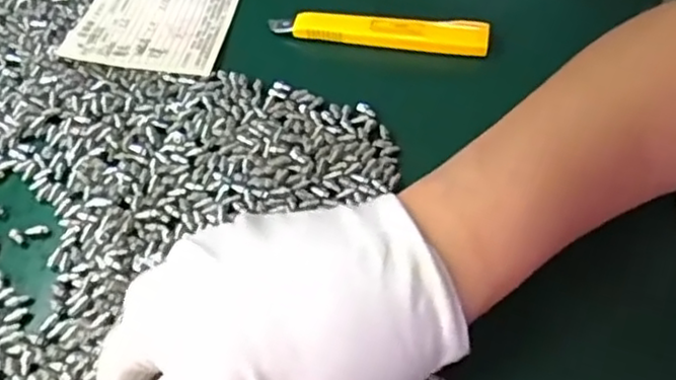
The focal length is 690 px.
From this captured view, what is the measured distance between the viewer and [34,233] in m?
0.337

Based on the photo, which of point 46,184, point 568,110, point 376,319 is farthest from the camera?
point 46,184

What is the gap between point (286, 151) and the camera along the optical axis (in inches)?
13.74

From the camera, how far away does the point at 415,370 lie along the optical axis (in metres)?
0.238

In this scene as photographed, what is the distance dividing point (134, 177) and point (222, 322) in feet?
0.485

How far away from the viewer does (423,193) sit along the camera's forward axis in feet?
0.833

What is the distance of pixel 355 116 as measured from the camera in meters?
0.363

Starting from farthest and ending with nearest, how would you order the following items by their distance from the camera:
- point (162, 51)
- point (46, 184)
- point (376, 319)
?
point (162, 51), point (46, 184), point (376, 319)

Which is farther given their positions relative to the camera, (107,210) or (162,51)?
(162,51)

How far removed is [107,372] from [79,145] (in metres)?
0.155

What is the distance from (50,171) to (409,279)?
0.214 metres

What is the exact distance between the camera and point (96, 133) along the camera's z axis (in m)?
0.360

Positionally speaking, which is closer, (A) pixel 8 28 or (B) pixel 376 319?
(B) pixel 376 319

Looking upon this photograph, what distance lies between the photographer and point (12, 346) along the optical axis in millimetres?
305

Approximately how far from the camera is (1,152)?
14.31 inches

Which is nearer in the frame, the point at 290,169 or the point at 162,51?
the point at 290,169

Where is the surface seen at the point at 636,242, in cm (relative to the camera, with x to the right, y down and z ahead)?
(13.9, 2.3, 32.2)

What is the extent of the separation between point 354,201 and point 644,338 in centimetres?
14.2

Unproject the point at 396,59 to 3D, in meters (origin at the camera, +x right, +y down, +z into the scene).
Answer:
(0.035, -0.078, 0.397)

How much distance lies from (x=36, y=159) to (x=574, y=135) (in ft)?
0.869

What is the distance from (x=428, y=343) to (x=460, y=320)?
1.3cm

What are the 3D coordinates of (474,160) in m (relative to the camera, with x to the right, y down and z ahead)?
(0.053, -0.012, 0.264)

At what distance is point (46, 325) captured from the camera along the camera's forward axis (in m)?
0.309
